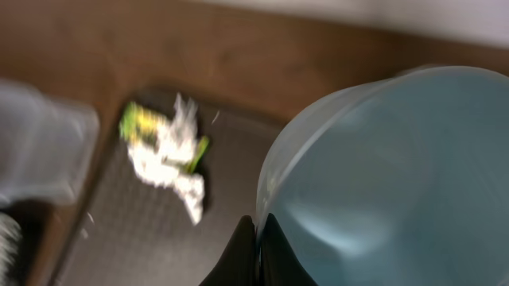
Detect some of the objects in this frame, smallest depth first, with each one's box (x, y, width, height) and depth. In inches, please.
- crumpled white wrapper: [128, 95, 76, 130]; 13.9 in
- dark gray tray: [52, 90, 230, 196]; 14.5 in
- clear plastic container: [0, 79, 99, 127]; 15.5 in

